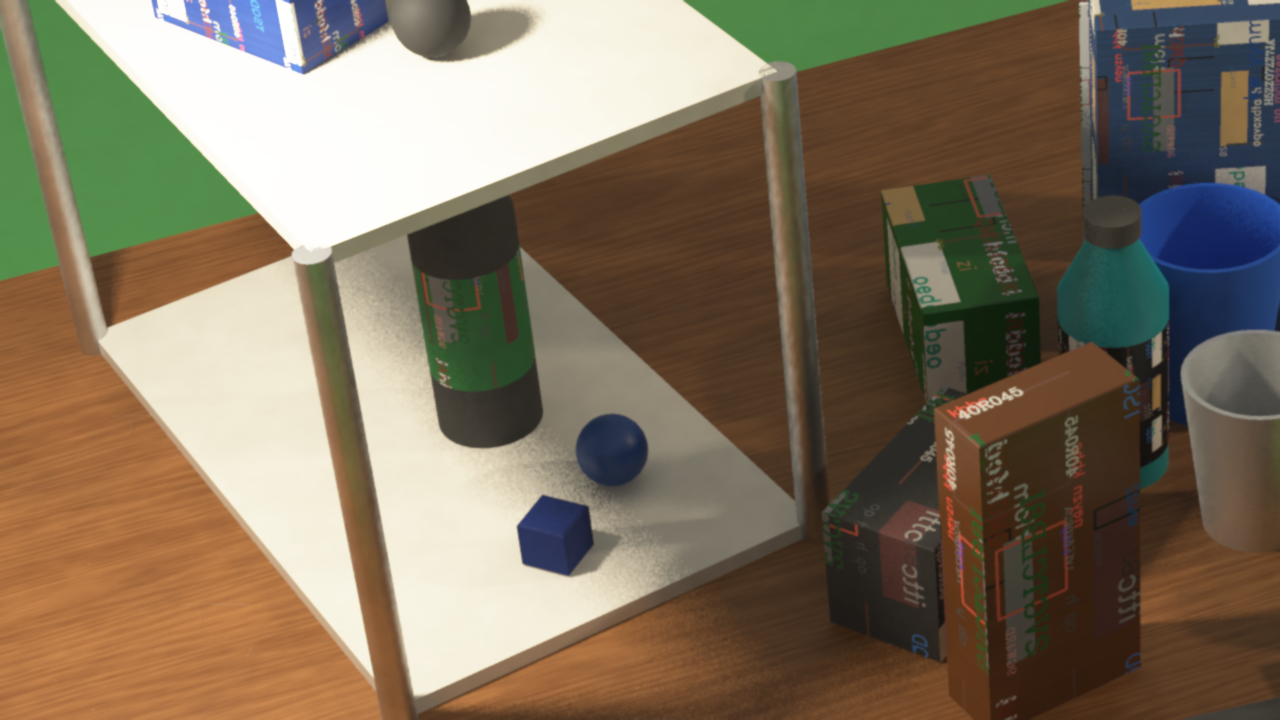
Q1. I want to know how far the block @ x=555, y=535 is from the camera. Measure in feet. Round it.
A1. 5

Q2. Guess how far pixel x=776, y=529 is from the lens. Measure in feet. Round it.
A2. 6

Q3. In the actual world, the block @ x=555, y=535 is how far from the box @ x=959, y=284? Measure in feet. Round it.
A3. 1

